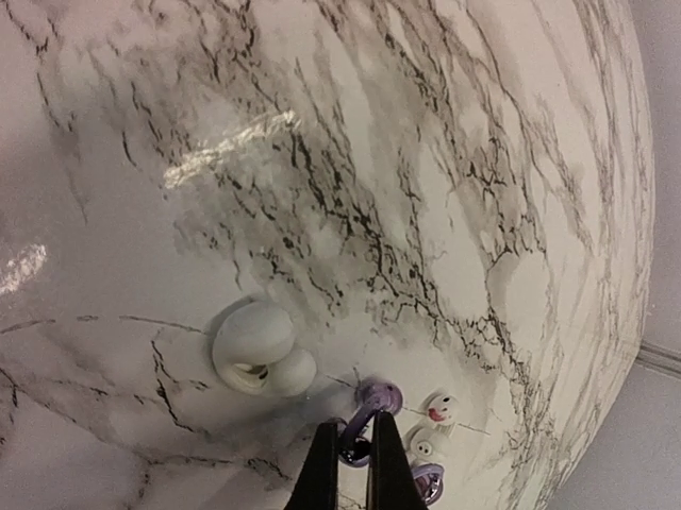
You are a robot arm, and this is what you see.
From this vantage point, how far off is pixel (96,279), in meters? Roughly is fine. About 0.07 meters.
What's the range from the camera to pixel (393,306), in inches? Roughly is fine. About 4 inches.
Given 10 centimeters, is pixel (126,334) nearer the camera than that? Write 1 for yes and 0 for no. 1
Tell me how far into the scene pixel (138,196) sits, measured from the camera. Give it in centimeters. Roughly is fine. About 7 centimeters.
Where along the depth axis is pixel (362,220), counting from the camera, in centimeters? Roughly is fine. About 10 centimeters.
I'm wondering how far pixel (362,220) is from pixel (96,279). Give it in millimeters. About 70 millimeters.
